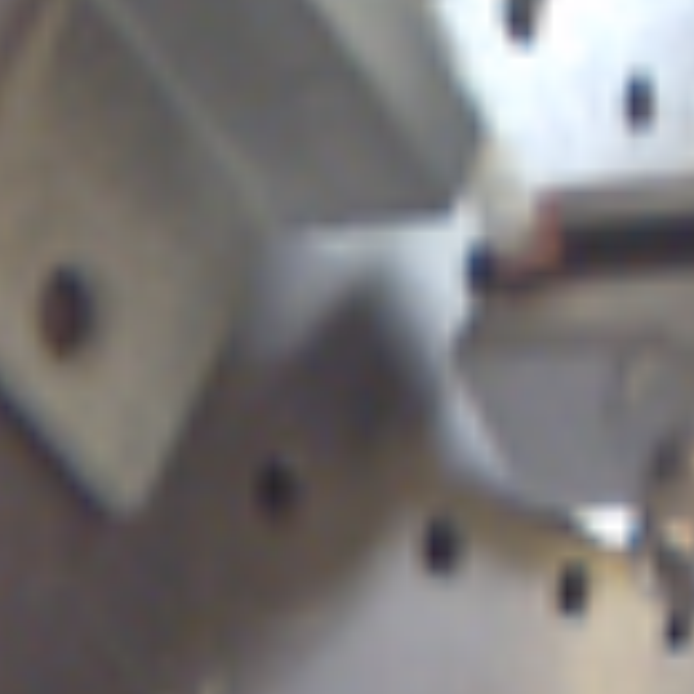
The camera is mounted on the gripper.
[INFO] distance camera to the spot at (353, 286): 157 mm
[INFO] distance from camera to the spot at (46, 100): 127 mm
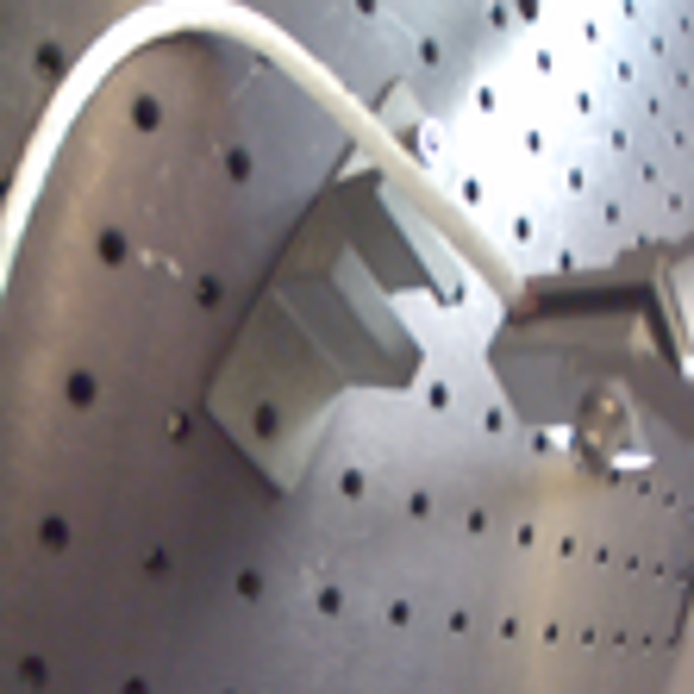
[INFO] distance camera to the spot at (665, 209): 277 mm
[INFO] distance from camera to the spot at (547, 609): 230 mm
